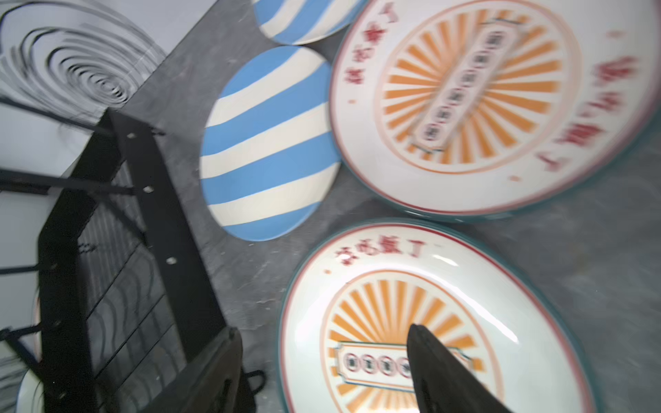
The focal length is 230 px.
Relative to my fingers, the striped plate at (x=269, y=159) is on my left.
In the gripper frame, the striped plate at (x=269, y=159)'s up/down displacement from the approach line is 17 mm up.
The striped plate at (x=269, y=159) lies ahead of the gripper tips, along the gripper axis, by 187 mm.
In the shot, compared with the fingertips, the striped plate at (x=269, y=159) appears higher.
